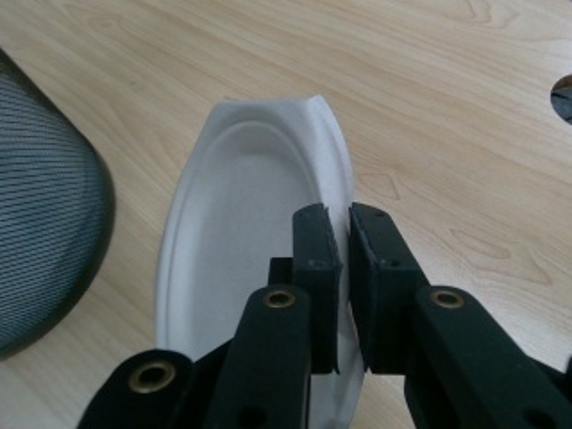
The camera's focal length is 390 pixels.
**Quick one: depth of the wooden table at (478, 134) in centimeters? Roughly is fine.**
~26 centimeters.

**Estimate the distance that separates point (320, 88) and point (52, 131). Use centimeters. Roughly is fine.**
~18 centimeters.

**Please give distance of the wooden table at (478, 134) from the white paper plate at (238, 215). Use centimeters. Roughly is fine.**
~18 centimeters.

**Which has the larger distance to the camera, the white paper plate at (238, 215) or point (524, 156)?**
Point (524, 156).

**Give the 3D distance separating point (560, 67) and point (524, 156). Use centimeters. Roughly is fine.**
~8 centimeters.

**Report the depth value at point (560, 67). Use centimeters. Roughly is fine.**
~27 centimeters.

**Tell me the distance from the viewpoint to point (522, 208). Use centimeters. Roughly is fine.**
~23 centimeters.

